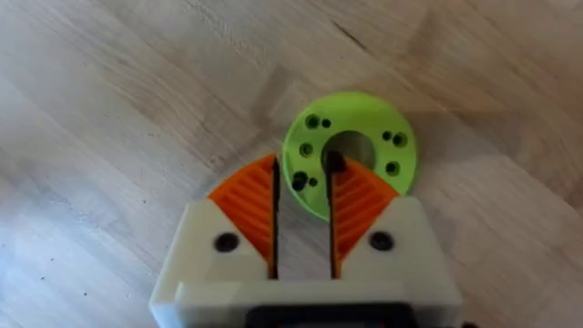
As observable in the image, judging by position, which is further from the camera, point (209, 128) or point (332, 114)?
point (209, 128)

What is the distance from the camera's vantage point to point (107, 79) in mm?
250

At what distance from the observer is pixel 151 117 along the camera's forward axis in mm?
249

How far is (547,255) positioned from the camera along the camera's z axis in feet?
0.775

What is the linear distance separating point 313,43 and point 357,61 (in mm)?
34

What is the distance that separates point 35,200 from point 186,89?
145mm

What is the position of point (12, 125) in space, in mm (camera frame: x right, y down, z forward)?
(-217, -26, 255)

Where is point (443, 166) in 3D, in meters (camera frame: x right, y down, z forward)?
(0.106, 0.005, 0.239)

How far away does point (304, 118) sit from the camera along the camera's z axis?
22.3cm

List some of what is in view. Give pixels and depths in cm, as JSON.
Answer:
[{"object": "screw", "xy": [300, 181], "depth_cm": 22.5}, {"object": "lime-green disc", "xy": [383, 128], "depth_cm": 22.2}]

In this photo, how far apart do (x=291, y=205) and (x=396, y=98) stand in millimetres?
109

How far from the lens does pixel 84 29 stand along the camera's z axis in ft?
0.824

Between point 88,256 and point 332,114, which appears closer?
point 332,114

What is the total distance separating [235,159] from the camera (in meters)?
0.247

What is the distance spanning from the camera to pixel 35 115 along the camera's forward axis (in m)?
0.254

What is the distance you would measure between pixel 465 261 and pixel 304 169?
0.443 ft

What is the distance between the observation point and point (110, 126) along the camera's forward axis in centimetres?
25.1
